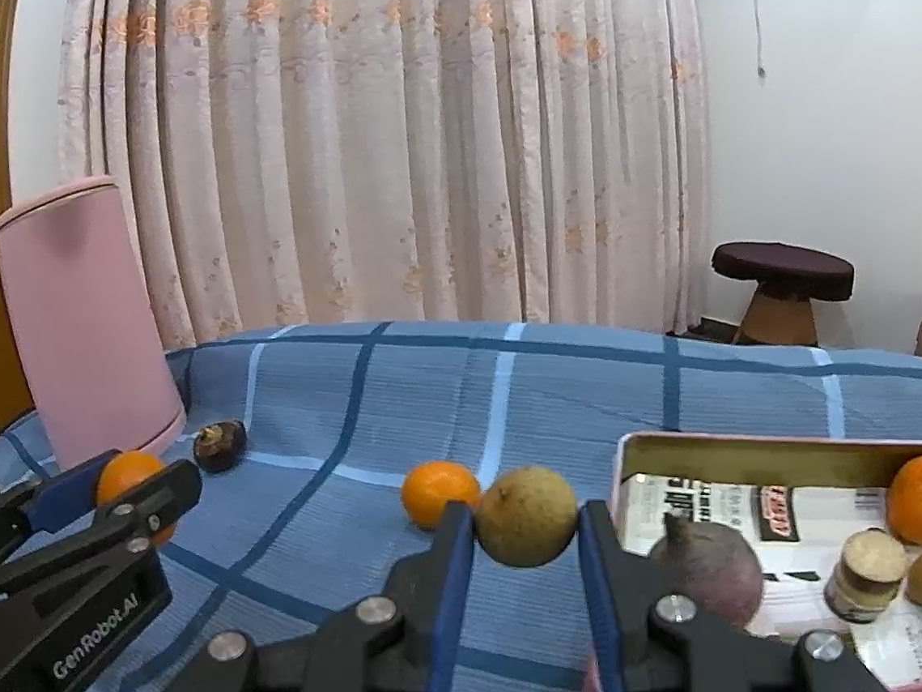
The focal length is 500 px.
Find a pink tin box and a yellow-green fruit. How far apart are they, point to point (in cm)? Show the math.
Pink tin box: at (830, 467), depth ~ 23.2 cm
Yellow-green fruit: at (524, 519), depth ~ 11.5 cm
Gap across the image ~ 16.9 cm
Depth gap = 23.2 - 11.5 = 11.7 cm
Total distance = sqrt(gap across the image**2 + depth gap**2) = sqrt(16.9**2 + 11.7**2) = 20.6 cm
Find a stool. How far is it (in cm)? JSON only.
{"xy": [789, 274], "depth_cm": 166.3}
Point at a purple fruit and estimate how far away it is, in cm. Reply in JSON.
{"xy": [708, 563], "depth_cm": 16.0}
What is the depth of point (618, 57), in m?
1.603
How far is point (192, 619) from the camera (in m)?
0.187
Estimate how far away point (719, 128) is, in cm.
211.0
